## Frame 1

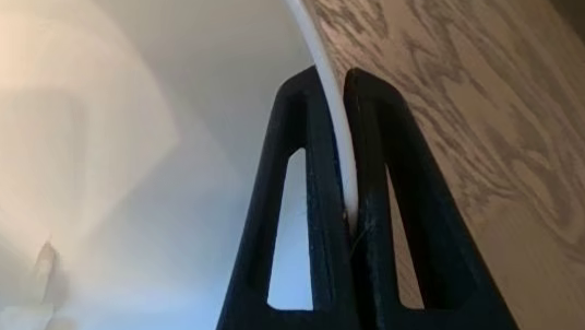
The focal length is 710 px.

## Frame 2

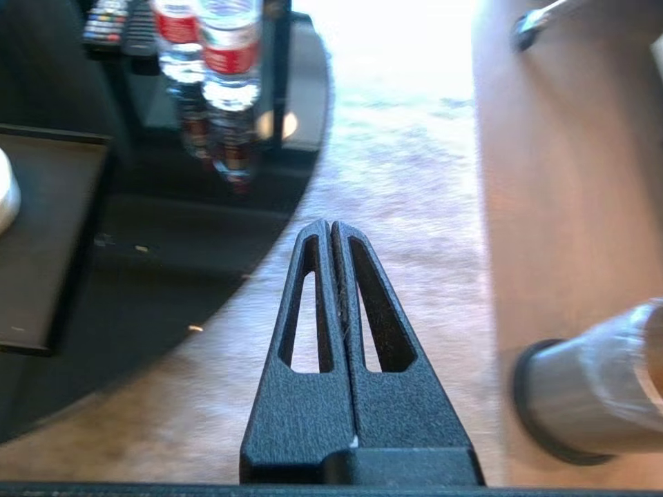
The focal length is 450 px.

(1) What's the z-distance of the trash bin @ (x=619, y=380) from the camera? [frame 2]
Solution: I'd estimate 24.6 in.
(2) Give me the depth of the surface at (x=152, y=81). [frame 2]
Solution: About 21.7 in.
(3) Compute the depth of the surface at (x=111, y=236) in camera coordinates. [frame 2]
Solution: Roughly 17.4 in from the viewpoint.
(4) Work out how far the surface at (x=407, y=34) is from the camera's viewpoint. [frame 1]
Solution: Approximately 26.9 in.
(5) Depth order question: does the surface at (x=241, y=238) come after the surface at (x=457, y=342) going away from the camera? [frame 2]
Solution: No
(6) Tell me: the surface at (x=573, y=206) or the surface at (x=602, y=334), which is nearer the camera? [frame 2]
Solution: Pretty sure it's the surface at (x=602, y=334).
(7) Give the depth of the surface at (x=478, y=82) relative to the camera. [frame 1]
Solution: 27.6 in.
